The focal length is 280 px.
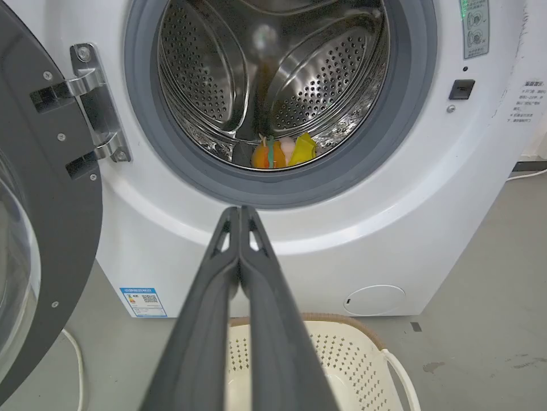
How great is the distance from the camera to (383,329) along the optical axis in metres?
0.612

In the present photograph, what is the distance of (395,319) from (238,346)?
1.162 ft

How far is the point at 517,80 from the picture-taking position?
0.975ft

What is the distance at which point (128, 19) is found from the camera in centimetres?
25.7

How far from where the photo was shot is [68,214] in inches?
11.09

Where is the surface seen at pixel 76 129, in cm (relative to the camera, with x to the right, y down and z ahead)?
(-20.6, -7.9, 26.5)

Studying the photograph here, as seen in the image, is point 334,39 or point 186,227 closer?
point 186,227

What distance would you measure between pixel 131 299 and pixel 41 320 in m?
0.257

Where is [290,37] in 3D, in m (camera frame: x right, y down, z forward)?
(0.037, -0.370, 0.605)

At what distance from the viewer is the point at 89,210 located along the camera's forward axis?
11.98 inches

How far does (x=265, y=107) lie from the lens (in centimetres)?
70.9

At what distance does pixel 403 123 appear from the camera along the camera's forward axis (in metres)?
0.342

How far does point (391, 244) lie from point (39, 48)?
0.495 meters

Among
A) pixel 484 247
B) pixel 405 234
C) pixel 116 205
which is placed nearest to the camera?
pixel 116 205

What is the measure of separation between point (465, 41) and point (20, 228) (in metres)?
0.460

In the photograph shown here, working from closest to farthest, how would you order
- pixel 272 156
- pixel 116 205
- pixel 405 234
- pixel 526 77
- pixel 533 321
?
pixel 526 77, pixel 116 205, pixel 405 234, pixel 272 156, pixel 533 321

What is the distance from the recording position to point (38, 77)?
0.722 ft

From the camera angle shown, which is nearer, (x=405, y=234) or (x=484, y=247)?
(x=405, y=234)

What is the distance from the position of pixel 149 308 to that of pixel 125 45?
0.487m

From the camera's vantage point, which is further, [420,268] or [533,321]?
[533,321]

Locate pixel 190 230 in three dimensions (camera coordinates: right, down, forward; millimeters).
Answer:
(-134, 40, 431)

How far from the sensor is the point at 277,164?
0.535m

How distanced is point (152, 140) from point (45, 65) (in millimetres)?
133
